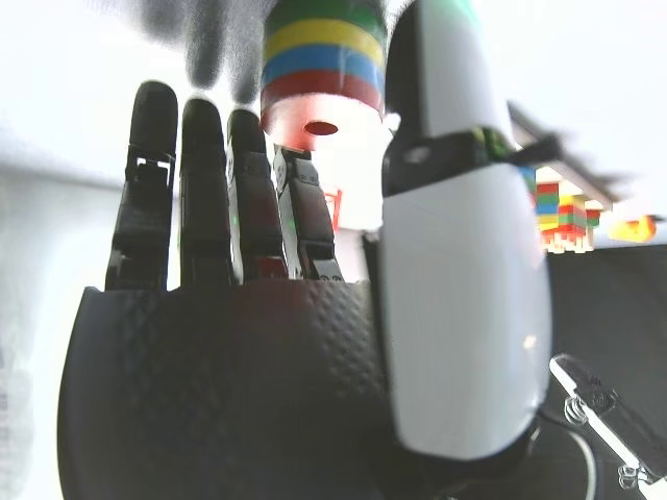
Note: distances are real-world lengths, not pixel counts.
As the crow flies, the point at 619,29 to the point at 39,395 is 50 centimeters.
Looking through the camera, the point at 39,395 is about 32 centimeters away.
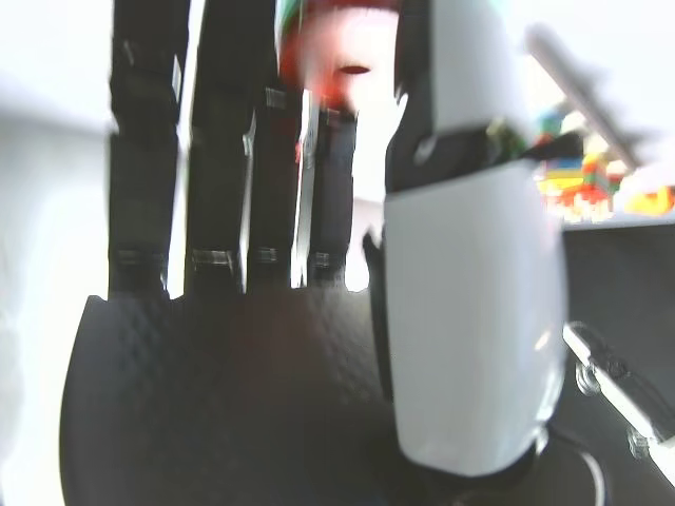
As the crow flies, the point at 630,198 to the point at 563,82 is 33 centimeters.
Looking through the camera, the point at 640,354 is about 63 centimeters away.
